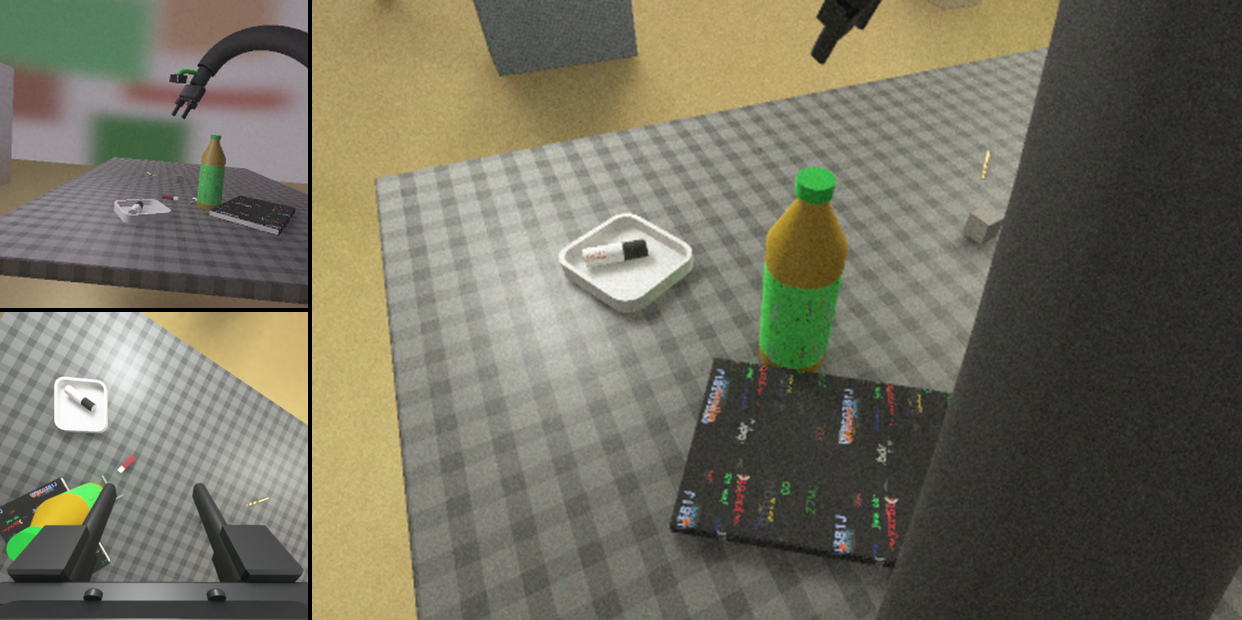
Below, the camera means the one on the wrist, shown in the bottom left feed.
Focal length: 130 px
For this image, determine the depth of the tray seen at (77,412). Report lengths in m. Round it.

roughly 0.33m

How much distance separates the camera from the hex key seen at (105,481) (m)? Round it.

roughly 0.34m

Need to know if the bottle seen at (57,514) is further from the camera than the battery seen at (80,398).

no

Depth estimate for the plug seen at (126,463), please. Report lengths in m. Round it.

roughly 0.34m

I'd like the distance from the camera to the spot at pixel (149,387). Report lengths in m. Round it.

roughly 0.36m

